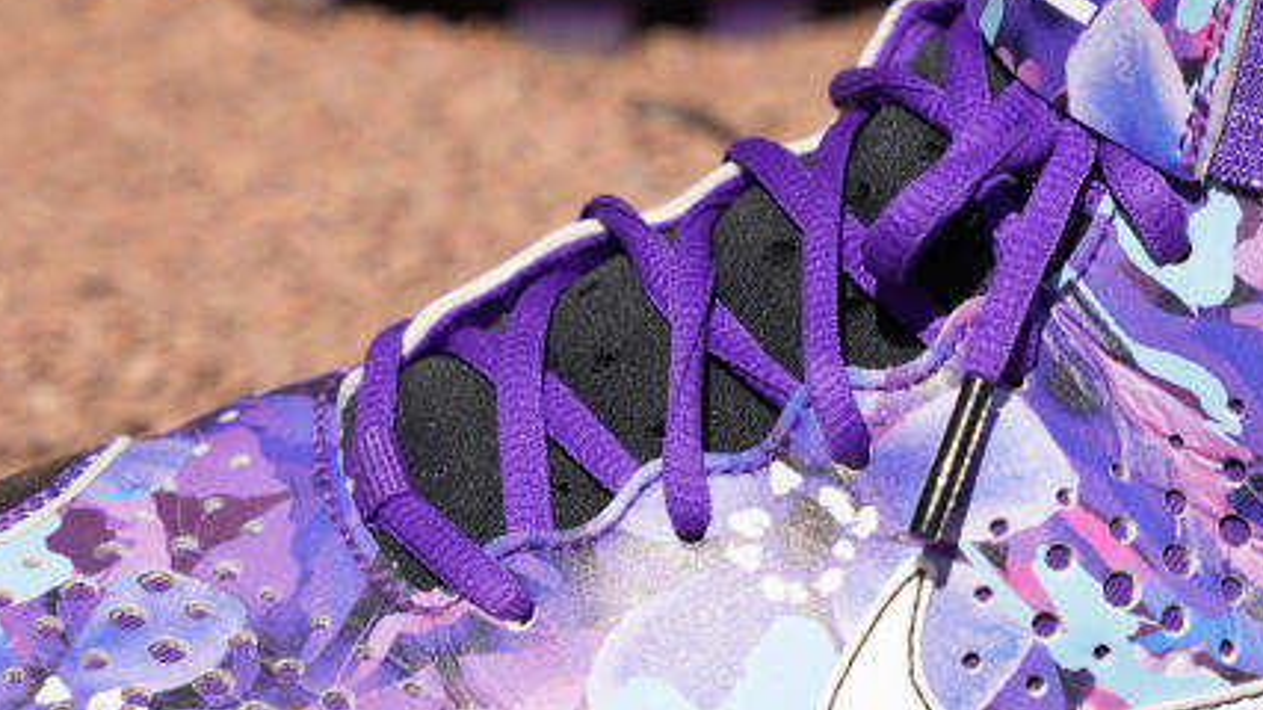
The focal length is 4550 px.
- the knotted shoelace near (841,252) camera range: 568 mm
